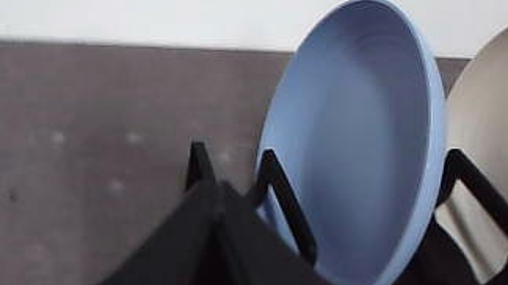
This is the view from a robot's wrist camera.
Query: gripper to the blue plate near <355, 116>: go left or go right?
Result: From what I can see, right.
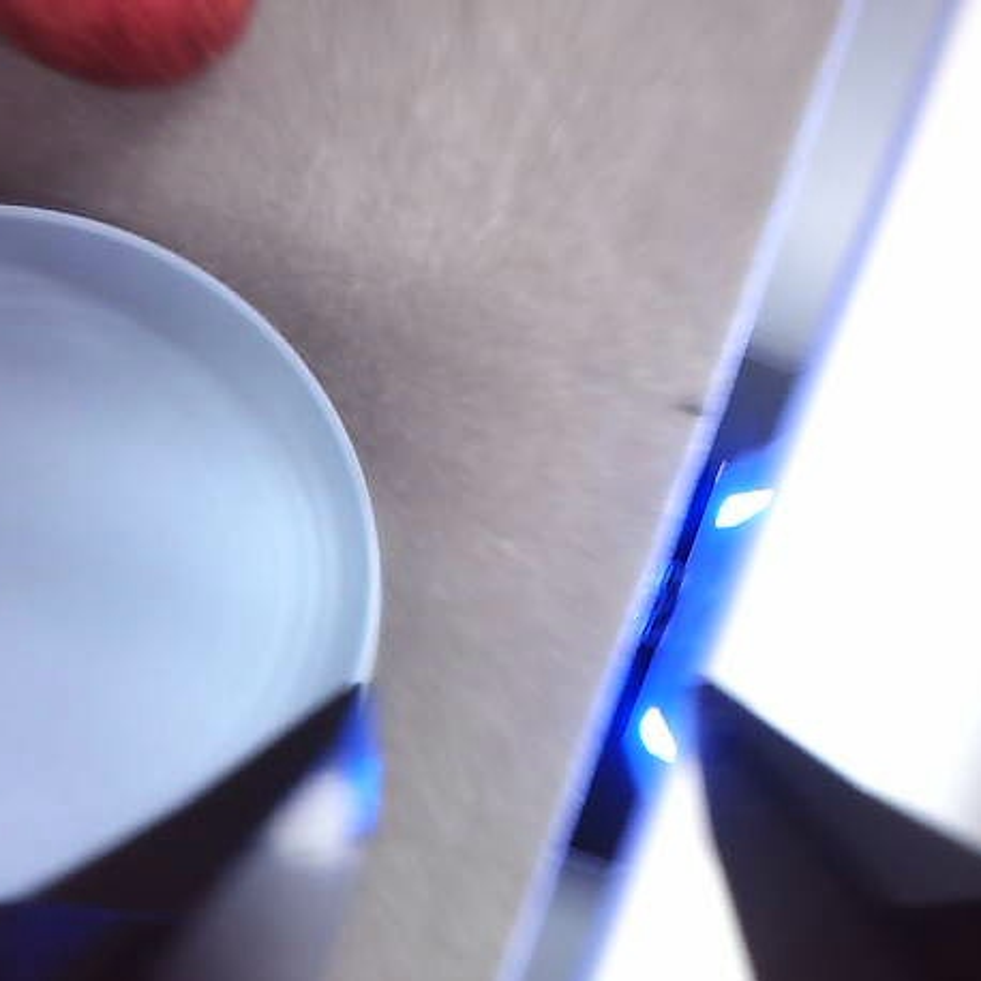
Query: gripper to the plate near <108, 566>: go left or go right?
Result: From what I can see, left.
